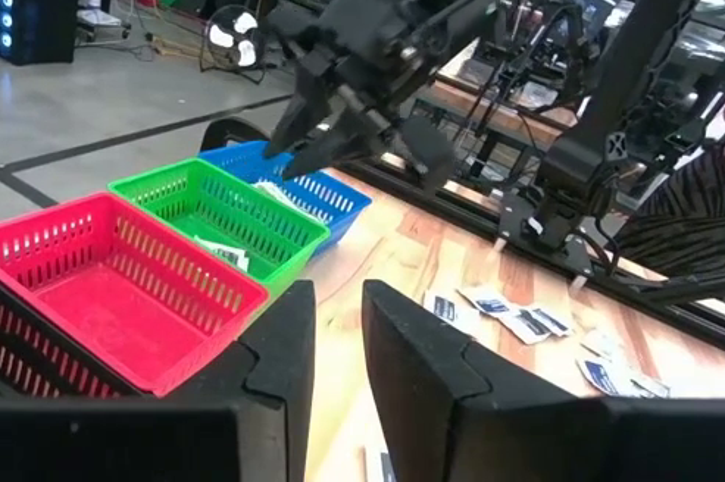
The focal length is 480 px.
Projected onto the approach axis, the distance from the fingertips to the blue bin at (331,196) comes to 40.0 cm.
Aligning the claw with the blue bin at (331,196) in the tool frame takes 2.6 cm to the right and 9.5 cm down.
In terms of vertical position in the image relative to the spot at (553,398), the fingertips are further up.
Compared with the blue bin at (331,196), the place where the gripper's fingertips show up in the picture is lower.
